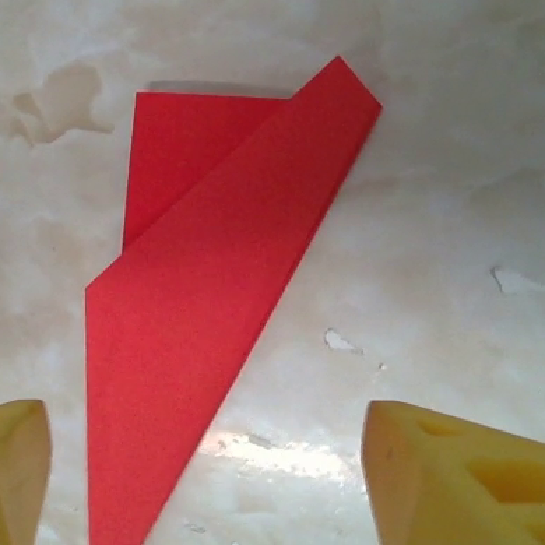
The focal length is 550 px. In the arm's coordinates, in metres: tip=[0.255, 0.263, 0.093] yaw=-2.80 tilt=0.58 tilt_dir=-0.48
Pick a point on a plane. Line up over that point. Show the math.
Plane: at (204, 285)
Going straight down, the gripper lands at: (318, 325)
Gap right in the picture ≈ -0.035 m
Gap up in the picture ≈ 0.011 m
Picture right, in the arm's axes = (cos(yaw), sin(yaw)) = (cos(-2.80), sin(-2.80)) = (-0.942, -0.335)
Picture up, in the arm's axes = (-sin(yaw), cos(yaw)) = (0.335, -0.942)
Move = gap right × picture right + gap up × picture up = -0.035 × (-0.942, -0.335) + 0.011 × (0.335, -0.942) = (0.037, 0.001) m
New position = tip + move = (0.255, 0.263) + (0.037, 0.001) = (0.292, 0.264) m
Distance to move = √(0.037² + 0.001²) = 0.037 m
Already lined up (within 0.02 m)? 0.037 ≥ 0.02, so no
